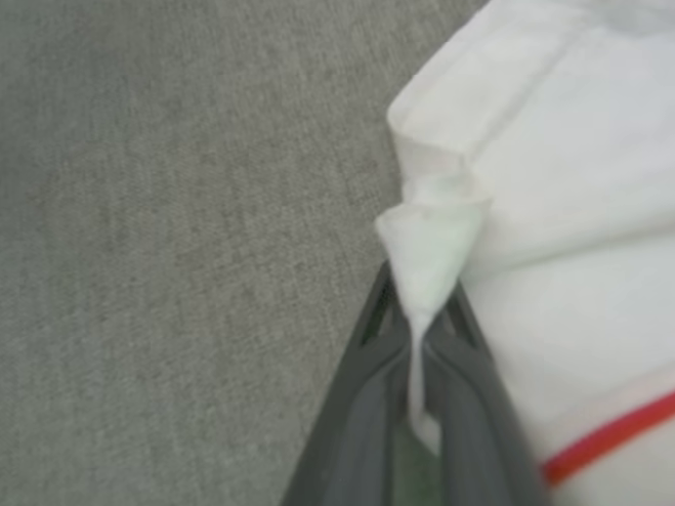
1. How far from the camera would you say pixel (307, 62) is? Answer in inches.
4.9
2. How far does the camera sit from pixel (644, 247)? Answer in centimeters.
9.0
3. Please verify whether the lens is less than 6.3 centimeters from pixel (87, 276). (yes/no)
No
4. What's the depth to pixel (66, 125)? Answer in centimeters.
14.1
